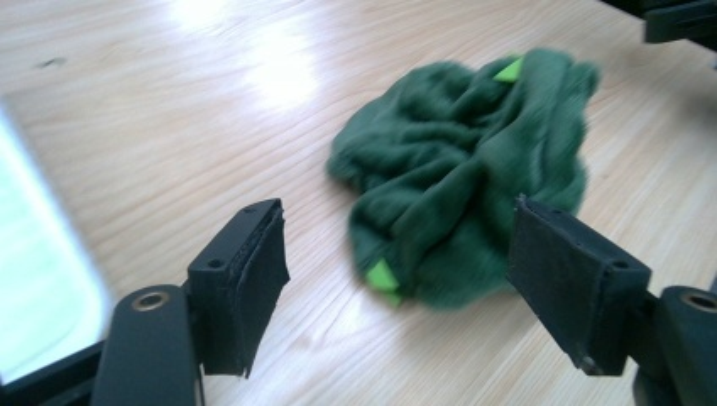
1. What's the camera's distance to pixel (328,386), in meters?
~0.17 meters
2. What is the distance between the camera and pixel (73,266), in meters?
~0.11 meters
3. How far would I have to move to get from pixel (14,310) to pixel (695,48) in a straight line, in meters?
~0.61 meters
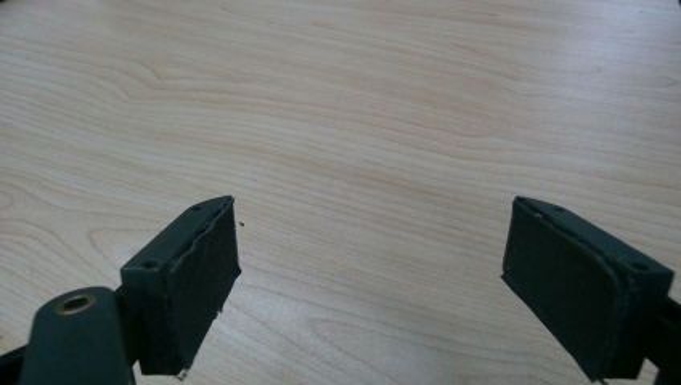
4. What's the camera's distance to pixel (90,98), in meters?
~0.23 meters
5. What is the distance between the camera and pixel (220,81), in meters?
~0.24 meters
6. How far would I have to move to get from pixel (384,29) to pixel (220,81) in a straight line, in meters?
~0.13 meters
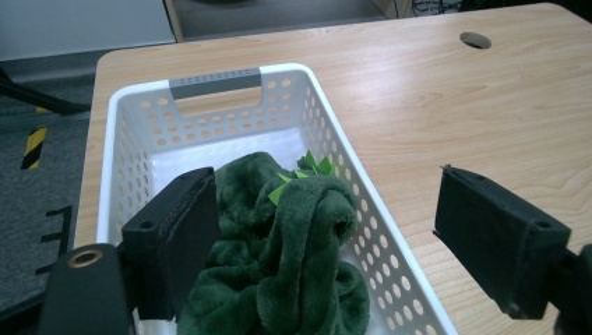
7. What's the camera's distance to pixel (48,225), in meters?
~0.88 meters
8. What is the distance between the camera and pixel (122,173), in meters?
~0.22 meters
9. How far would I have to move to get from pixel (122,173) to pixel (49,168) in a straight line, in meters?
~1.04 meters
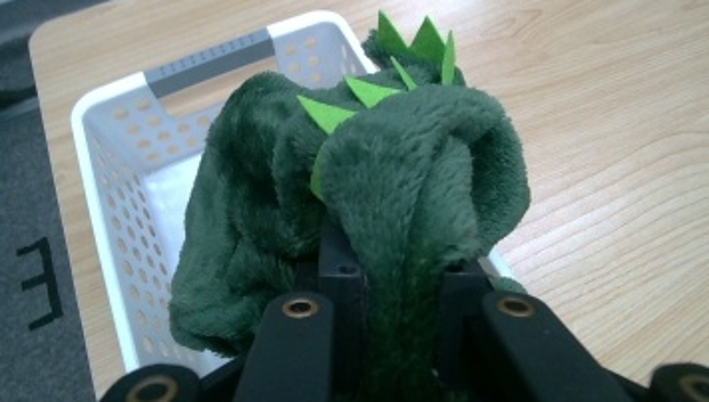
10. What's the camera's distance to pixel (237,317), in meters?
~0.12 meters
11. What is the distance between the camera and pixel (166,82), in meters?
~0.26 meters
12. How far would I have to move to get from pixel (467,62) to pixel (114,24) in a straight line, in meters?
~0.31 meters
